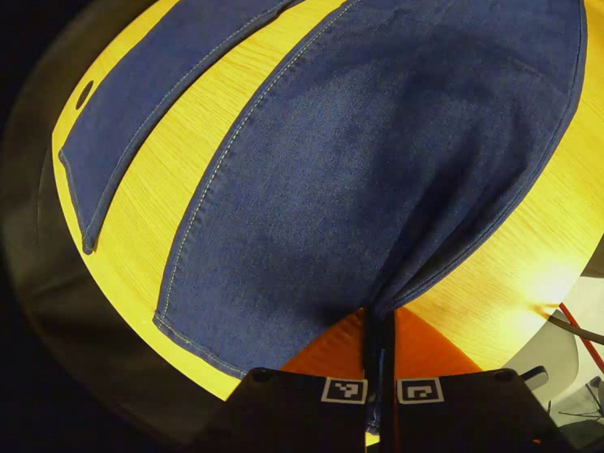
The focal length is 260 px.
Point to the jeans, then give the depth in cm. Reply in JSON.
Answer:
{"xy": [383, 128], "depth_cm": 11.9}

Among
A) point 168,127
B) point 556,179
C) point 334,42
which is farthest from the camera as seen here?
point 168,127

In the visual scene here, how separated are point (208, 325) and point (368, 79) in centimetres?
19.7

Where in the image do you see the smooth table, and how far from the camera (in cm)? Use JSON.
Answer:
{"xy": [554, 175], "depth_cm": 9.1}

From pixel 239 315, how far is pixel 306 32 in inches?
8.41

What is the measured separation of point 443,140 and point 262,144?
0.099m

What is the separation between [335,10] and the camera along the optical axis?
128mm

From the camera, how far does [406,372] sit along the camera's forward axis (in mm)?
74

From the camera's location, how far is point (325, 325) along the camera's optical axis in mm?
131

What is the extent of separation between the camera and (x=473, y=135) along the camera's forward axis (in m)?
0.104

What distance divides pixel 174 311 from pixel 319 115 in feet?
0.577

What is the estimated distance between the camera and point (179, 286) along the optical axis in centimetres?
16.2

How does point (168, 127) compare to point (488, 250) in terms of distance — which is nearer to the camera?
point (488, 250)

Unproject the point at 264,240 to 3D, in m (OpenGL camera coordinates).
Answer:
(-0.021, -0.009, -0.140)

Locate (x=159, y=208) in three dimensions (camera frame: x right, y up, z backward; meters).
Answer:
(-0.108, 0.012, -0.172)

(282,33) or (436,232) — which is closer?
(436,232)

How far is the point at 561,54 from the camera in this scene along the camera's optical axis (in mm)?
74

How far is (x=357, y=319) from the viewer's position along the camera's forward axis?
0.116 metres

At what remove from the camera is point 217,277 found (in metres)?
0.150
